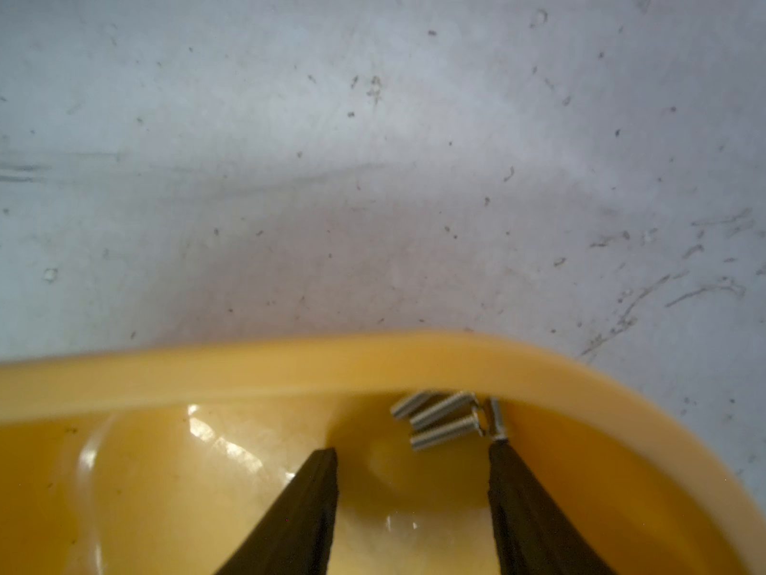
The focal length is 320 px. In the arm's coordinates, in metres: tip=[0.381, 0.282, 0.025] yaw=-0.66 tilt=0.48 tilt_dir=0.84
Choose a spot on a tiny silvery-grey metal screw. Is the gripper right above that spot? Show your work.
Tiny silvery-grey metal screw: at (462, 398)
Spot straight below the gripper: (411, 456)
Error right in the image ≈ 0.015 m
Error up in the image ≈ 0.018 m
Image right, in the arm's axes = (cos(yaw), sin(yaw)) = (cos(-0.66), sin(-0.66)) = (0.790, -0.613)
Image up, in the arm's axes = (-sin(yaw), cos(yaw)) = (0.613, 0.790)
Move = error right × image right + error up × image up = 0.015 × (0.790, -0.613) + 0.018 × (0.613, 0.790) = (0.023, 0.005) m
New position = tip + move = (0.381, 0.282) + (0.023, 0.005) = (0.404, 0.287) m
Length of the move = √(0.023² + 0.005²) = 0.024 m
Lined up (within 0.02 m)? 0.024 ≥ 0.02, so no
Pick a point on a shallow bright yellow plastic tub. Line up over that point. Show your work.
Shallow bright yellow plastic tub: at (127, 460)
Spot straight below the gripper: (411, 456)
Error right in the image ≈ -0.085 m
Error up in the image ≈ 0.001 m
Image right, in the arm's axes = (cos(yaw), sin(yaw)) = (cos(-0.66), sin(-0.66)) = (0.790, -0.613)
Image up, in the arm's axes = (-sin(yaw), cos(yaw)) = (0.613, 0.790)
Move = error right × image right + error up × image up = -0.085 × (0.790, -0.613) + 0.001 × (0.613, 0.790) = (-0.067, 0.053) m
New position = tip + move = (0.381, 0.282) + (-0.067, 0.053) = (0.314, 0.335) m
Length of the move = √((-0.067)² + 0.053²) = 0.085 m
Lined up before moving (within 0.02 m)? 0.085 ≥ 0.02, so no
